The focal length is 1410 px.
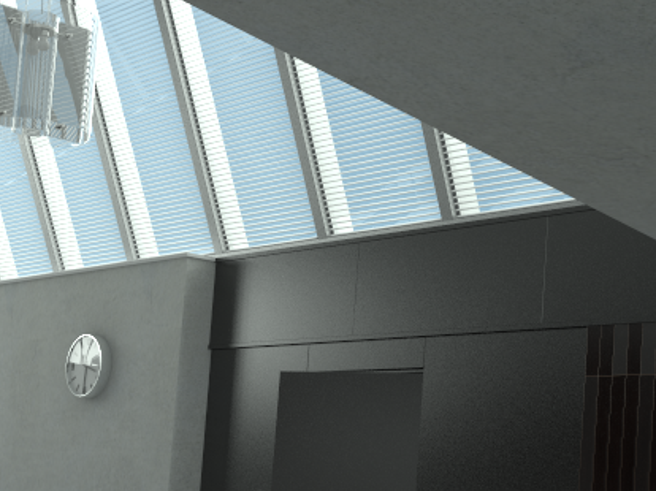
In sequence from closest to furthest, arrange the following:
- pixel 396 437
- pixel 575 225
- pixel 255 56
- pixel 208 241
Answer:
pixel 575 225
pixel 396 437
pixel 255 56
pixel 208 241

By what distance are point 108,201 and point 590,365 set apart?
428cm

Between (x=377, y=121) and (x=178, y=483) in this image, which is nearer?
(x=377, y=121)

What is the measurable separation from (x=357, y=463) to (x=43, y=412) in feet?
10.2

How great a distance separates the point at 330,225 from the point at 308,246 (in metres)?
0.19

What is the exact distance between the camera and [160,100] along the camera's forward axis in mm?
8659

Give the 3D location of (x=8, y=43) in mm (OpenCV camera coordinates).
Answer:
(-931, -585, 4275)

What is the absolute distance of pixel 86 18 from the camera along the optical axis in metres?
4.38

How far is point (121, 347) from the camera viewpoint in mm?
8829

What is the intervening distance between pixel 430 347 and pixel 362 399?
501 millimetres

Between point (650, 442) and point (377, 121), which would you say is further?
point (377, 121)

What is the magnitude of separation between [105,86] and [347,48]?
5610 millimetres

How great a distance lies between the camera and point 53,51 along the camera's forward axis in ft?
14.1

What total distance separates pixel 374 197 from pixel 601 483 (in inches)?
85.2

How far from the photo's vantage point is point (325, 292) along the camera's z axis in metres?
7.65

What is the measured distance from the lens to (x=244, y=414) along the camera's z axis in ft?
26.5

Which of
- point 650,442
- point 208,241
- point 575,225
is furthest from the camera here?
point 208,241

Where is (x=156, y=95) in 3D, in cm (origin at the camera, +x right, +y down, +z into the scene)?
(-103, -89, 870)

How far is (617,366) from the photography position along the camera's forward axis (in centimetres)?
598

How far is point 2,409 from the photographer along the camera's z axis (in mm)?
9945

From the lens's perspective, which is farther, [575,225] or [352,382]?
[352,382]

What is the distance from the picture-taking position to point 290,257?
7.95m

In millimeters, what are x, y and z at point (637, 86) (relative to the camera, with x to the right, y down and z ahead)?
(798, -409, 3625)
